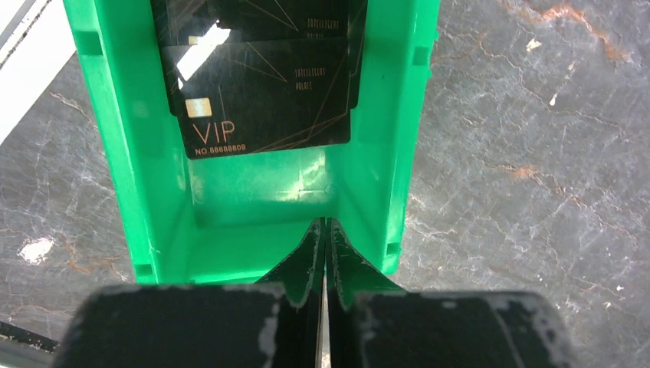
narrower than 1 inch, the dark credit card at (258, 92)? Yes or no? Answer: no
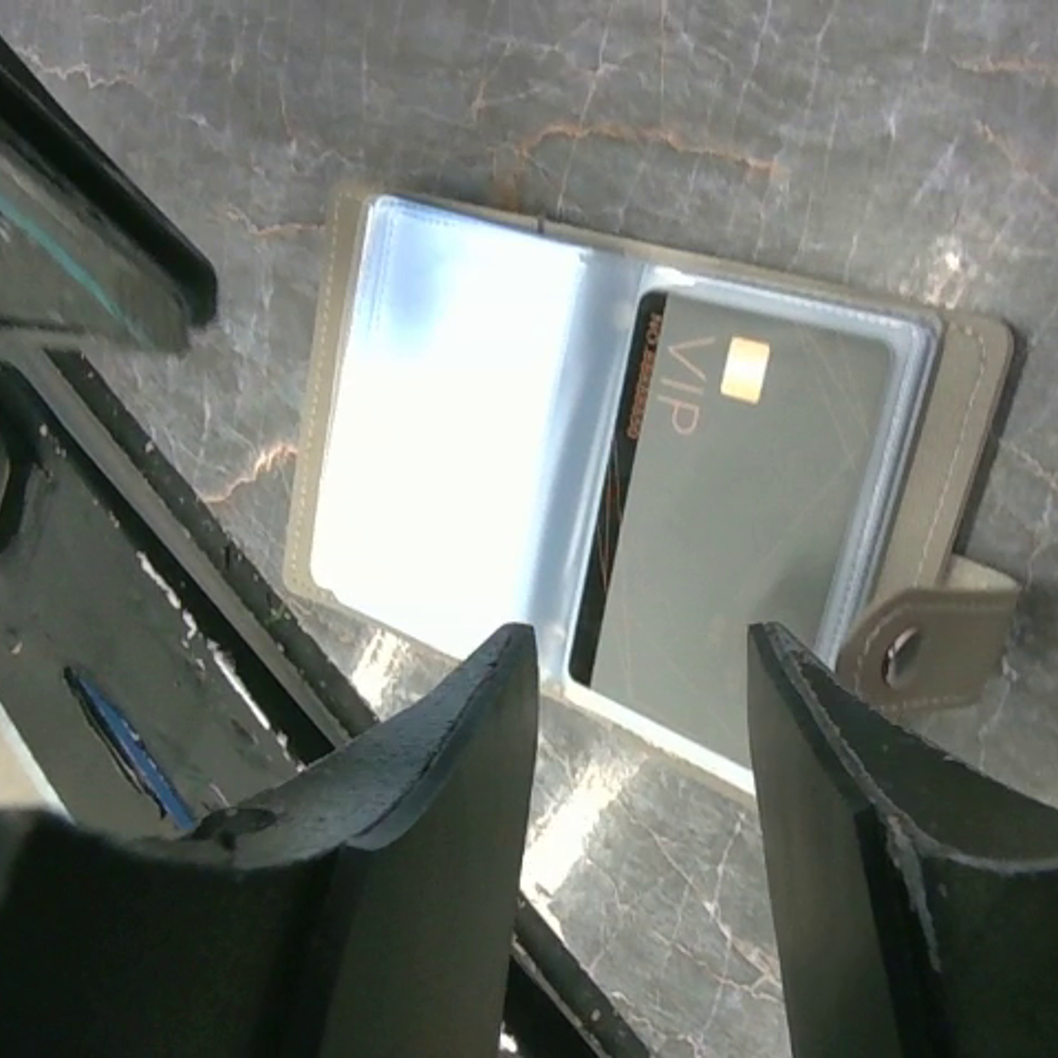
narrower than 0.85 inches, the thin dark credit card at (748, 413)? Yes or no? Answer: no
